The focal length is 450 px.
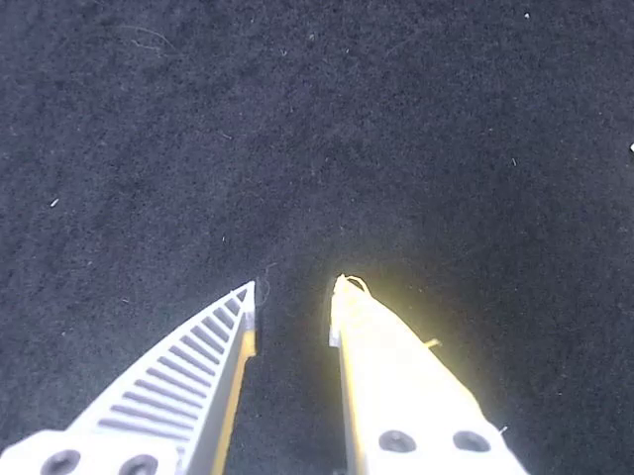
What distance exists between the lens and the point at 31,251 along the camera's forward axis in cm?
14.8

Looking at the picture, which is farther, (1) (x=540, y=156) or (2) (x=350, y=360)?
(1) (x=540, y=156)

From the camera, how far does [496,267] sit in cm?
16.8

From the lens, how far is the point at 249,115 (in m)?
0.159

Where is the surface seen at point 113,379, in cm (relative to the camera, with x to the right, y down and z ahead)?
(-6.3, 4.9, 14.8)

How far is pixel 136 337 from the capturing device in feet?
0.491

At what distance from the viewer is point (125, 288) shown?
0.494ft

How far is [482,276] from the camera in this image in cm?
16.7

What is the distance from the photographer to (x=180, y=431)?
0.081 metres

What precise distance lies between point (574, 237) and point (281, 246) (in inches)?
4.40

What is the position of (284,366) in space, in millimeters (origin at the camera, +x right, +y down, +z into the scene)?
(-7, 46, 155)

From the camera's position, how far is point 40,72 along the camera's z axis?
0.153m

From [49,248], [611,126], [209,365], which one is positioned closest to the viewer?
[209,365]

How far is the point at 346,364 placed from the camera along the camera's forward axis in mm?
101

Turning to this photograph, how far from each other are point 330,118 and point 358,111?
1.1 centimetres

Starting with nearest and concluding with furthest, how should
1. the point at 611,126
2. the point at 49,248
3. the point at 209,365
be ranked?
the point at 209,365
the point at 49,248
the point at 611,126

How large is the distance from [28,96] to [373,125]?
11.9 cm

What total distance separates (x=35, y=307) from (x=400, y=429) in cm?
12.6

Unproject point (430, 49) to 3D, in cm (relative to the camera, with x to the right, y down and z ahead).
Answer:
(4.7, -6.8, 17.0)

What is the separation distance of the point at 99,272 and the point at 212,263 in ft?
0.121

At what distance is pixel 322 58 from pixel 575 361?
0.146 meters

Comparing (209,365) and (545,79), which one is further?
(545,79)
